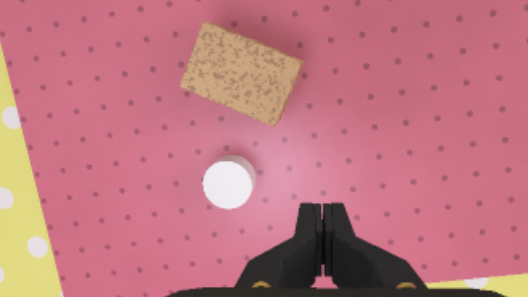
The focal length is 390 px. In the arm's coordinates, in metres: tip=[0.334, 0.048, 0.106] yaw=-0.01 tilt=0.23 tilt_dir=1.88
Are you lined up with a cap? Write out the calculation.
Cap: pixel (230, 181)
Where the gripper would land: (324, 144)
Error right in the picture ≈ -0.063 m
Error up in the picture ≈ -0.023 m
Picture right, in the arm's axes = (cos(yaw), sin(yaw)) = (cos(-0.01), sin(-0.01)) = (1.000, -0.010)
Picture up, in the arm's axes = (-sin(yaw), cos(yaw)) = (0.010, 1.000)
Move = error right * picture right + error up * picture up = -0.063 * (1.000, -0.010) + (-0.023) * (0.010, 1.000) = (-0.063, -0.022) m
Goal = tip + move = (0.334, 0.048) + (-0.063, -0.022) = (0.271, 0.026) m
Length of the move = sqrt((-0.063)^2 + (-0.022)^2) = 0.067 m
Lined up (within 0.02 m)? 0.067 >= 0.02, so no
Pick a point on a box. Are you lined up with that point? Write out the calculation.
Box: pixel (241, 73)
Where the gripper would land: (324, 144)
Error right in the picture ≈ -0.050 m
Error up in the picture ≈ 0.051 m
Picture right, in the arm's axes = (cos(yaw), sin(yaw)) = (cos(-0.01), sin(-0.01)) = (1.000, -0.010)
Picture up, in the arm's axes = (-sin(yaw), cos(yaw)) = (0.010, 1.000)
Move = error right * picture right + error up * picture up = -0.050 * (1.000, -0.010) + 0.051 * (0.010, 1.000) = (-0.049, 0.051) m
Goal = tip + move = (0.334, 0.048) + (-0.049, 0.051) = (0.285, 0.099) m
Length of the move = sqrt((-0.049)^2 + 0.051^2) = 0.071 m
Lined up (within 0.02 m)? 0.071 >= 0.02, so no
